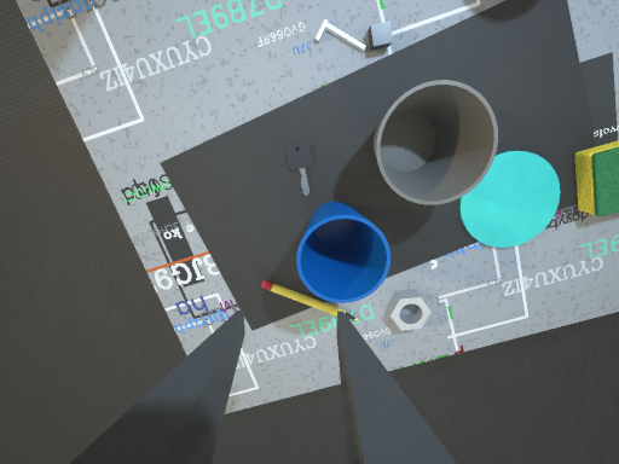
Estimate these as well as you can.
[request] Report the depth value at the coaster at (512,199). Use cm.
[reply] 35.3 centimetres
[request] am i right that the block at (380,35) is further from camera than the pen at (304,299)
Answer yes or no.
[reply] No
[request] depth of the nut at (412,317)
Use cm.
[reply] 38.8 centimetres
